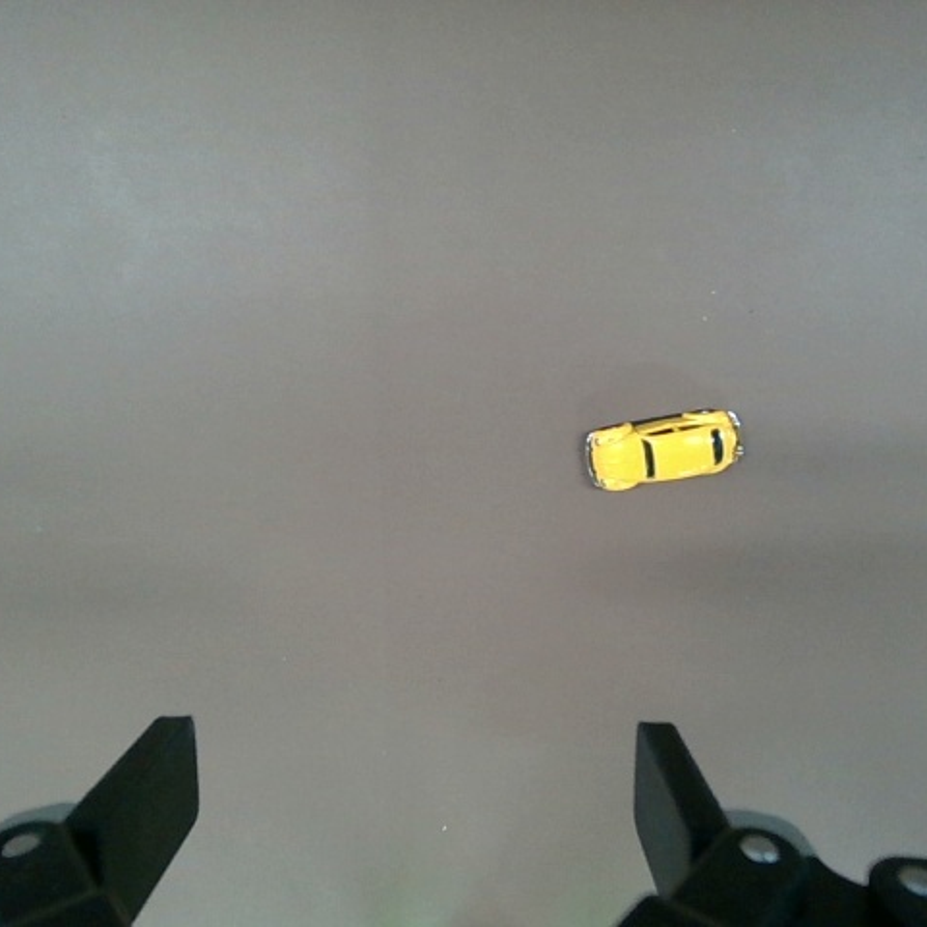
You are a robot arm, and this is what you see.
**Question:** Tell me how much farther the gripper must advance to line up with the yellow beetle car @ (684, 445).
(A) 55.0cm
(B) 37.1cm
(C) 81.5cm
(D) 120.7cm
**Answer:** B

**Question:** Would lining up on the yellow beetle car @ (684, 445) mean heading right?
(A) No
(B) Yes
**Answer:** B

